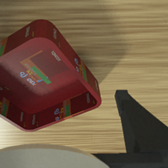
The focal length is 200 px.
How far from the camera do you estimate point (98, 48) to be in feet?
0.814

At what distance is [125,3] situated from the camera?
209 millimetres

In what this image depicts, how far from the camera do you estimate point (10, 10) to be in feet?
0.655

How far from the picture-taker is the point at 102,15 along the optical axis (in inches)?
8.49

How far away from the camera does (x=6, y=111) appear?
0.288 meters

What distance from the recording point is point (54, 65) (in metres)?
0.257

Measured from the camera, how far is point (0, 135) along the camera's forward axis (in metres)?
0.379

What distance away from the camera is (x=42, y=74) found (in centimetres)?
26.7

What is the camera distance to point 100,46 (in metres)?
0.246
